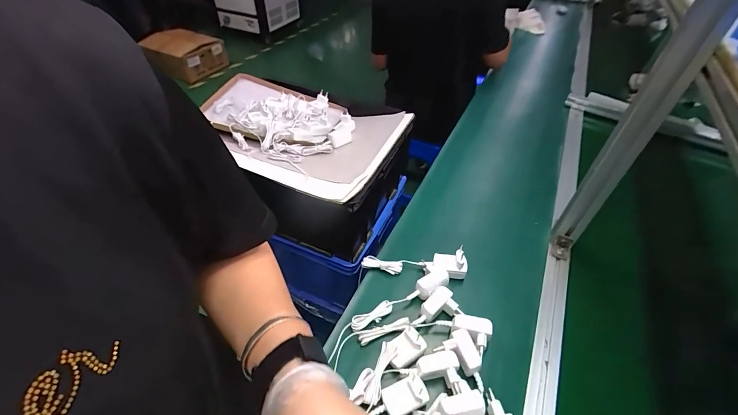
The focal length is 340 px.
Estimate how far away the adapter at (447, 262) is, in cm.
61.3
